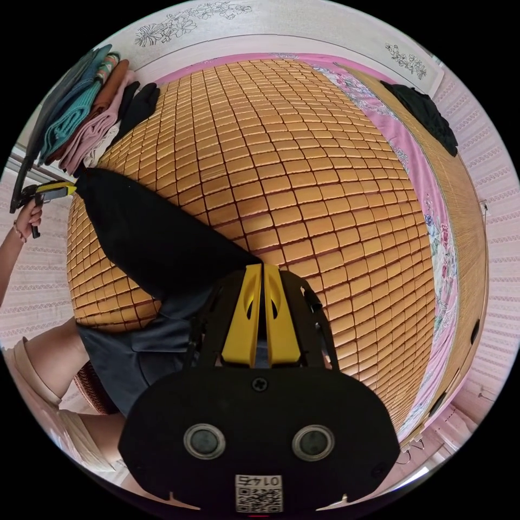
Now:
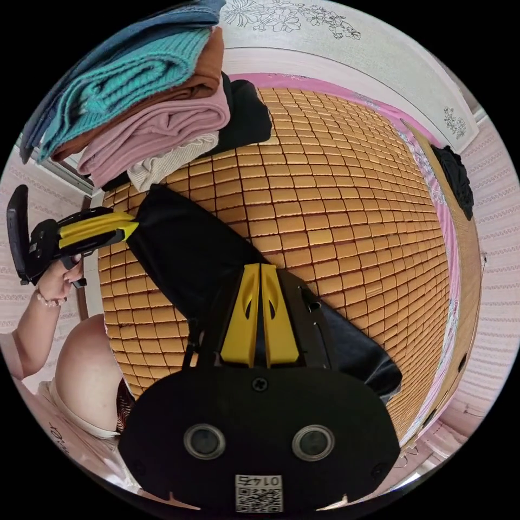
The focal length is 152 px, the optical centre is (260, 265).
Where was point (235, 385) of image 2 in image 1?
on the gripper
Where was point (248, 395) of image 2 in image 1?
on the gripper
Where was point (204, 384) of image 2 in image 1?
on the gripper
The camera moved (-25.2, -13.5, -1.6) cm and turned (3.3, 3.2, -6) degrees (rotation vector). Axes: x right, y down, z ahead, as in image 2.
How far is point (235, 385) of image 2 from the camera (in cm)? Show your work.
Same point in image 1: it moves with the camera, so can't triangulate
Depth: about 4.3 cm
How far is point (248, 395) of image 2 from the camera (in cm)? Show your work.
Same point in image 1: it moves with the camera, so can't triangulate
Depth: about 4.0 cm
